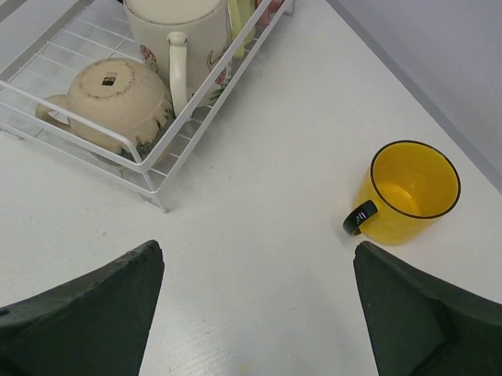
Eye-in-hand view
<question>How far forward along the gripper's axis does the yellow cup seen at (411, 186) sit relative to the gripper's fingertips?</question>
<answer>Still 20.1cm.</answer>
<question>Quick one: lateral offset from the jaws to the cream mug seen at (117, 93)?</question>
<answer>Looks like 12.8cm left.</answer>
<question>does the gripper need to shift left to line up with the black handle seen at (368, 209)
(Y/N)</question>
<answer>N.</answer>
<question>find the forward offset of the cream mug seen at (117, 93) from the fingertips along the gripper's pointing direction</question>
<answer>About 19.8cm, forward only.</answer>
<question>How far is the yellow cup seen at (411, 186) laterally from where the fingertips are?</question>
<answer>Close to 17.4cm right.</answer>
